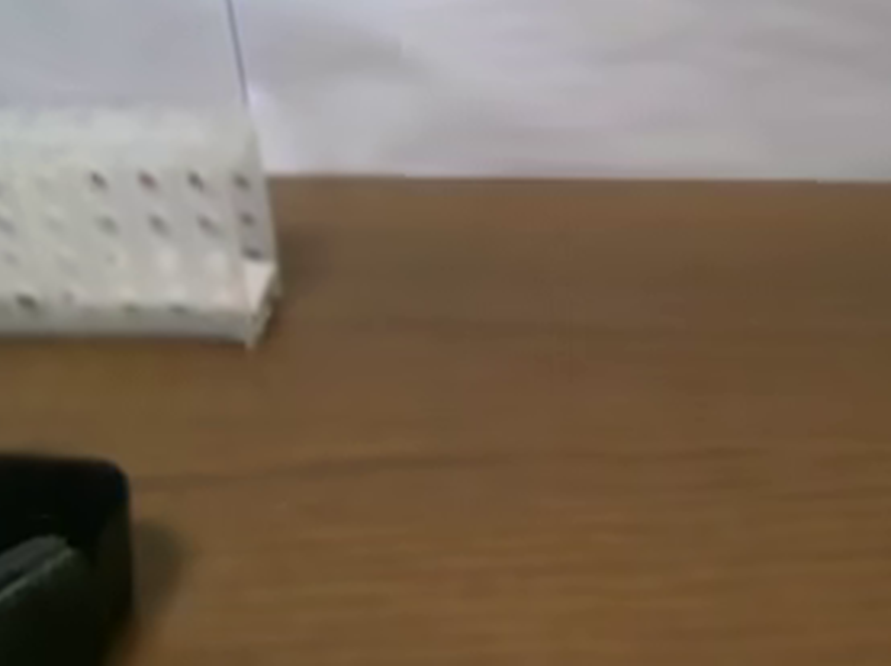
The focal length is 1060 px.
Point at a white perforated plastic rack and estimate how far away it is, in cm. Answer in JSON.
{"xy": [20, 223], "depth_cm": 44.7}
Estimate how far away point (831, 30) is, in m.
0.605
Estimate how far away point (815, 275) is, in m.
0.545
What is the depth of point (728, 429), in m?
0.429
